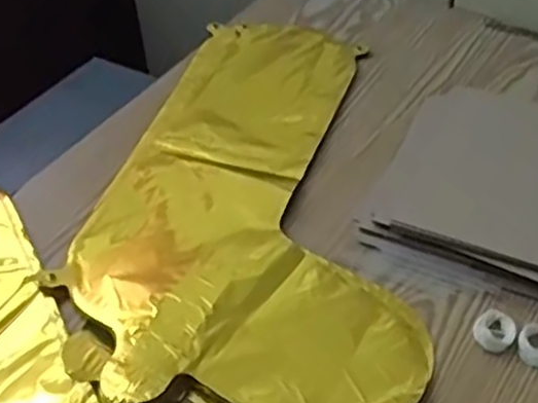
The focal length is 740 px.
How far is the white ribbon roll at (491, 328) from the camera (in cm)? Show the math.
Edge pixels: (479, 315), (510, 346)
True size ~ 2.6 cm
Size in pixels = sqrt((510 - 479)**2 + (346 - 315)**2) = 44 px
Distance = focal length * true size / size in pixels = 740 * 2.6 / 44 = 43.7 cm
